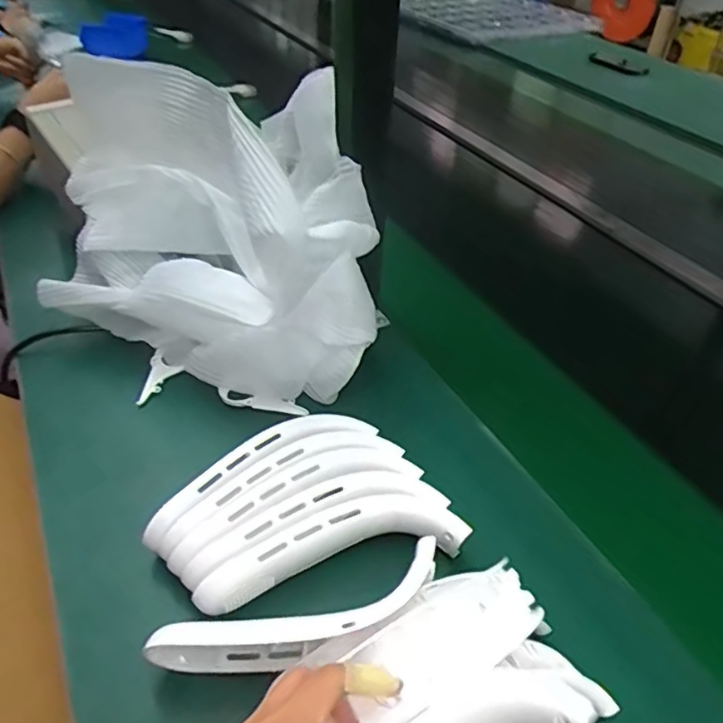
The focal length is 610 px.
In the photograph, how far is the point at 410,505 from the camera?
1.541 ft

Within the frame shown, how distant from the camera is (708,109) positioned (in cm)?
158.5

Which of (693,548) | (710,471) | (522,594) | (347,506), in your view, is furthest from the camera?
(710,471)

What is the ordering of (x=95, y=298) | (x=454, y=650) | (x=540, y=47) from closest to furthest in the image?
(x=454, y=650)
(x=95, y=298)
(x=540, y=47)

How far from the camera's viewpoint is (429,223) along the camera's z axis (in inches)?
30.76

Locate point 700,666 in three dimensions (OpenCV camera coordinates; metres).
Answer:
(0.245, 0.221, 0.439)

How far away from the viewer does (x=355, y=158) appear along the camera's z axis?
1.900 ft

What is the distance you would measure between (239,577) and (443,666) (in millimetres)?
149

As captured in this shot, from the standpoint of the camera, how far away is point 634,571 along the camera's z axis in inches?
19.38

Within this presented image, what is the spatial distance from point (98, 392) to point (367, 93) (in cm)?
39.8

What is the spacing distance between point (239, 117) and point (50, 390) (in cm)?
33.7

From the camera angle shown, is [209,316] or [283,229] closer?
[283,229]

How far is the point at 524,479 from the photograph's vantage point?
0.544 metres

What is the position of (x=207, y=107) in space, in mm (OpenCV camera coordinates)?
(-162, -267, 638)

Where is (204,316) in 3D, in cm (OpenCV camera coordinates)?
(-14.8, -4.2, 57.0)

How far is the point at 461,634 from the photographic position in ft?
1.212

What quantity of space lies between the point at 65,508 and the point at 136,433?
91 mm

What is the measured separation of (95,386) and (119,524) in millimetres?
161

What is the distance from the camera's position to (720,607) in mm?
476

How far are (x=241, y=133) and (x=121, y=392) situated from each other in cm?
28.4

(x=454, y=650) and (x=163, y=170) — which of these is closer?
(x=454, y=650)

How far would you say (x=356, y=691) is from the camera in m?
0.324

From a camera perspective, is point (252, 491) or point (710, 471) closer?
point (252, 491)
